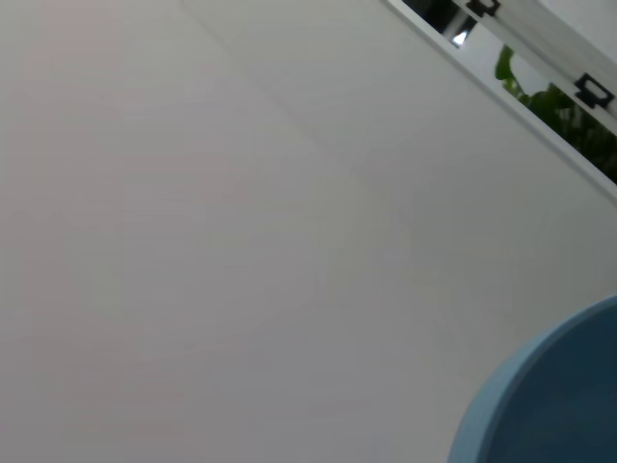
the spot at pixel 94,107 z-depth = 645 millimetres
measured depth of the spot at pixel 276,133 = 742 millimetres
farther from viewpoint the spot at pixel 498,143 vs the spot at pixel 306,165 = the spot at pixel 498,143
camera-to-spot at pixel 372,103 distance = 839 millimetres
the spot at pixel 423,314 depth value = 703 millimetres
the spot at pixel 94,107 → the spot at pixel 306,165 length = 253 millimetres
